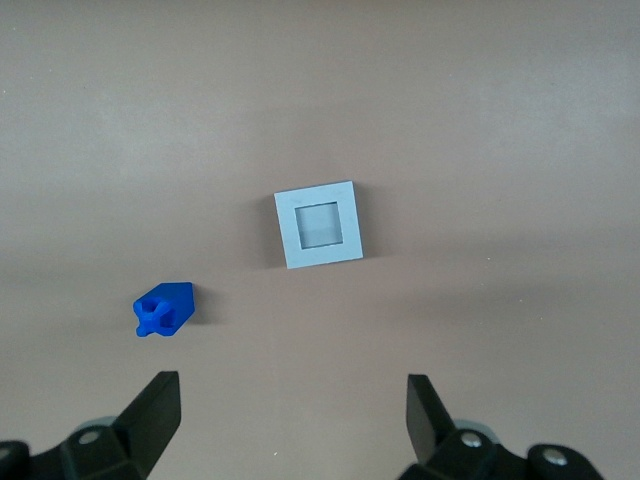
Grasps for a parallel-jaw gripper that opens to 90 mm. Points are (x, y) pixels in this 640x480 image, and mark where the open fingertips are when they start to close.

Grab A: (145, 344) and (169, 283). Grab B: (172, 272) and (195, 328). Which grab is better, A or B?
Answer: A

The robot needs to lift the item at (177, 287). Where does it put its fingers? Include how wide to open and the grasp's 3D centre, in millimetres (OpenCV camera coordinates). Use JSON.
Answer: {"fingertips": [[130, 299], [189, 326]], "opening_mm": 81, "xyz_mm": [-208, 92, 486]}

